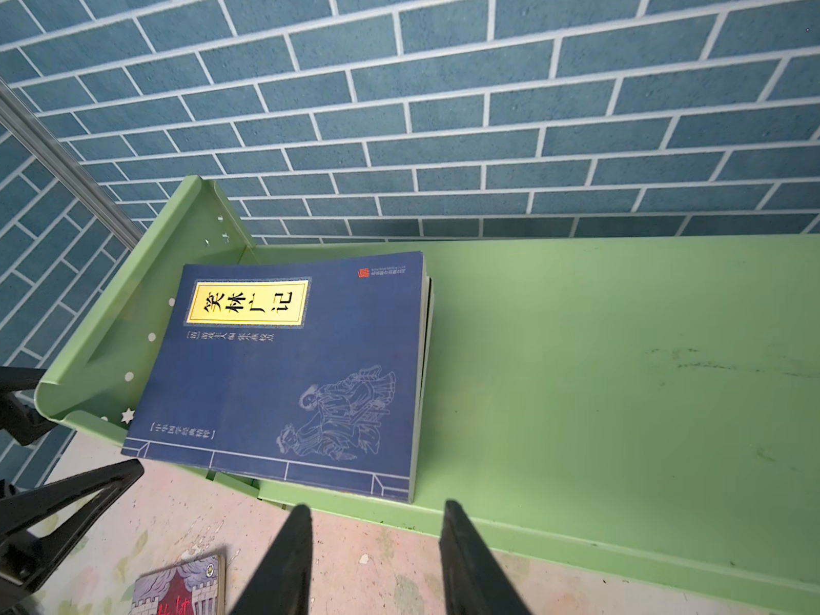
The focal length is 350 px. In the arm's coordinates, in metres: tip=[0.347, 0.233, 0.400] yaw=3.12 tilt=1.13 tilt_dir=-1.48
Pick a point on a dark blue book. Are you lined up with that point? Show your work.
Dark blue book: pixel (285, 389)
Spot straight below the gripper: (415, 562)
Offset right in the picture ~ -0.068 m
Offset up in the picture ~ 0.082 m
Picture right, in the arm's axes = (cos(yaw), sin(yaw)) = (cos(3.12), sin(3.12)) = (-1.000, 0.022)
Picture up, in the arm's axes = (-sin(yaw), cos(yaw)) = (-0.022, -1.000)
Move = offset right * picture right + offset up * picture up = -0.068 * (-1.000, 0.022) + 0.082 * (-0.022, -1.000) = (0.066, -0.083) m
New position = tip + move = (0.347, 0.233) + (0.066, -0.083) = (0.413, 0.150) m
Distance to move = sqrt(0.066**2 + (-0.083)**2) = 0.106 m
Lined up (within 0.02 m)? 0.106 >= 0.02, so no
